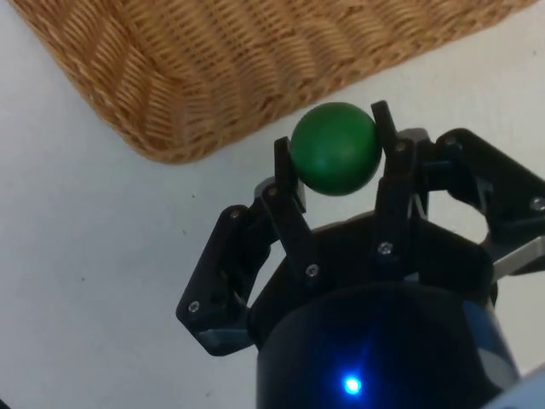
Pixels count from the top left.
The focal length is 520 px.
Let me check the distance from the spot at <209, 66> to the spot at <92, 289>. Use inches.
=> 10.4
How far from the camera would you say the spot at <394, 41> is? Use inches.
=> 12.8
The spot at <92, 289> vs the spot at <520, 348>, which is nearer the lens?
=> spot at <92, 289>
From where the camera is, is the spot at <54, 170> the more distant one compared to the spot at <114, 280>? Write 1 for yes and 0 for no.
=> 0
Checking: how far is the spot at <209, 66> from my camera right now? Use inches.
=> 14.4
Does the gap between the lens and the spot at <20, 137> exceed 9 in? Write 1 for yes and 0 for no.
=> 1
